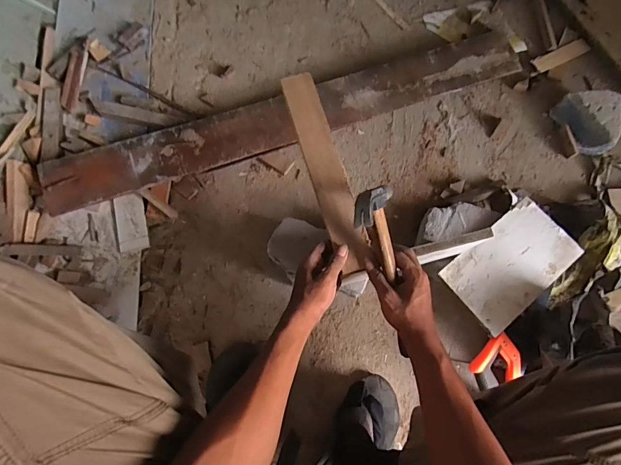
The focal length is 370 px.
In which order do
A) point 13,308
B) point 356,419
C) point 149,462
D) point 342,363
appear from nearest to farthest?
point 13,308 < point 149,462 < point 356,419 < point 342,363

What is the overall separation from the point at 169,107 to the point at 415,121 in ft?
1.851

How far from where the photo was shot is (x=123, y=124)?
0.843m

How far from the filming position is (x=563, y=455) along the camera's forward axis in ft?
1.224

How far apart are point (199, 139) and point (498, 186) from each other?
0.644 m

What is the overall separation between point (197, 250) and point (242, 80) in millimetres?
415

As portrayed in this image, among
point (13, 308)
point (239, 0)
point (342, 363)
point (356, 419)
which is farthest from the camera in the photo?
point (239, 0)

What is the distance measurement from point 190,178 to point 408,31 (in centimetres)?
64.3

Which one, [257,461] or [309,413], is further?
[309,413]

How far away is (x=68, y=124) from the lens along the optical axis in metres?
0.846

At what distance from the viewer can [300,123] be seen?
595 mm

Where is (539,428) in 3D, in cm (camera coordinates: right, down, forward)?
(25.1, 21.4, 39.7)

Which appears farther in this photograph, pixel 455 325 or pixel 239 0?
pixel 239 0

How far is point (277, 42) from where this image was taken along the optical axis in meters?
0.928

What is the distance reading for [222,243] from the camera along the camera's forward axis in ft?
2.576

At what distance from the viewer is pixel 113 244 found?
78.1 centimetres

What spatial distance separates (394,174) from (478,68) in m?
0.325

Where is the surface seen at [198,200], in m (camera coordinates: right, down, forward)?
(-0.238, -0.068, 0.811)

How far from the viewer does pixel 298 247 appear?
0.718 metres

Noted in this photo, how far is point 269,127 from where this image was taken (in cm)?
80.7

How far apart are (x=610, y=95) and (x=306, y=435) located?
0.950 metres

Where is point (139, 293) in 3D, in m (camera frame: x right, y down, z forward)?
(-0.335, 0.120, 0.752)

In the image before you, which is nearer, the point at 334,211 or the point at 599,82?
the point at 334,211
